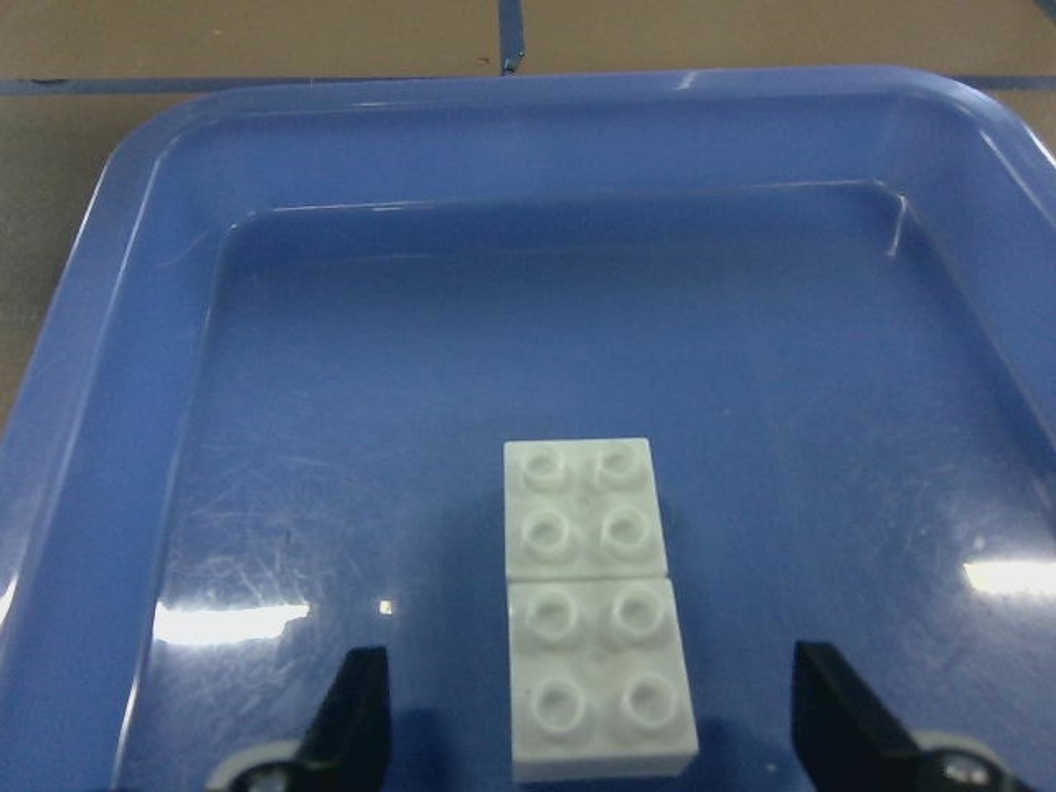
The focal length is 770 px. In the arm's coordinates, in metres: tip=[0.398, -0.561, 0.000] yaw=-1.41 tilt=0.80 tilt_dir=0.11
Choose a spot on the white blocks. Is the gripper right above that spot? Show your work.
White blocks: at (594, 603)
Where the gripper would land: (587, 672)
Offset right in the image ≈ 0.000 m
Offset up in the image ≈ 0.006 m
Image right, in the arm's axes = (cos(yaw), sin(yaw)) = (cos(-1.41), sin(-1.41)) = (0.160, -0.987)
Image up, in the arm's axes = (-sin(yaw), cos(yaw)) = (0.987, 0.160)
Move = offset right × image right + offset up × image up = 0.000 × (0.160, -0.987) + 0.006 × (0.987, 0.160) = (0.006, 0.001) m
Goal = tip + move = (0.398, -0.561) + (0.006, 0.001) = (0.404, -0.560) m
Length of the move = √(0.006² + 0.001²) = 0.006 m
Lined up (within 0.02 m)? 0.006 < 0.02, so yes
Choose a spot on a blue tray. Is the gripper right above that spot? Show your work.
Blue tray: at (149, 330)
Where the gripper would land: (587, 672)
Offset right in the image ≈ -0.106 m
Offset up in the image ≈ 0.078 m
Image right, in the arm's axes = (cos(yaw), sin(yaw)) = (cos(-1.41), sin(-1.41)) = (0.160, -0.987)
Image up, in the arm's axes = (-sin(yaw), cos(yaw)) = (0.987, 0.160)
Move = offset right × image right + offset up × image up = -0.106 × (0.160, -0.987) + 0.078 × (0.987, 0.160) = (0.060, 0.117) m
Goal = tip + move = (0.398, -0.561) + (0.060, 0.117) = (0.458, -0.444) m
Length of the move = √(0.060² + 0.117²) = 0.131 m
Lined up (within 0.02 m)? 0.131 ≥ 0.02, so no
